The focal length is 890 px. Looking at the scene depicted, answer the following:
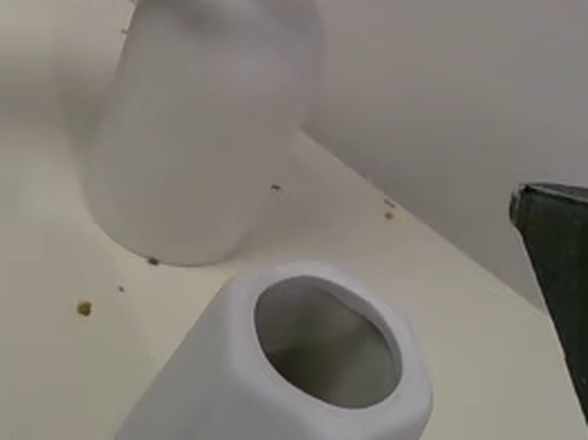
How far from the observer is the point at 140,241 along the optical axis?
1.190 ft

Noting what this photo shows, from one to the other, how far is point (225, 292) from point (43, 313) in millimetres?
175

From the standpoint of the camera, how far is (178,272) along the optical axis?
374 mm

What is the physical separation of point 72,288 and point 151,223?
0.040m

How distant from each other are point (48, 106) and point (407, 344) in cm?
28.3

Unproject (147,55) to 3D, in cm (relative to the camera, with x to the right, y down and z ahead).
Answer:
(-5.4, -6.1, 31.9)

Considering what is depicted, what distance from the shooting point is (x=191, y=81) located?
313mm

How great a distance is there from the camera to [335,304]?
0.191 m

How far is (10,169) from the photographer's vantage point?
376mm

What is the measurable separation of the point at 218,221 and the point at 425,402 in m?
0.202

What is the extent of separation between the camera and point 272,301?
181 mm

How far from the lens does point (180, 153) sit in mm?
333

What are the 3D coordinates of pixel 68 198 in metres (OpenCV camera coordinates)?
(-0.098, -0.009, 0.378)

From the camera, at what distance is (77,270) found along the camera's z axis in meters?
0.353

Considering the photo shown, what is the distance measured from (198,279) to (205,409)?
0.661ft

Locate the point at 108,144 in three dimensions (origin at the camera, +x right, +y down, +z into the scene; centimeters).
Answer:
(-7.4, -3.0, 34.9)

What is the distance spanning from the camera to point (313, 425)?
16.5 cm
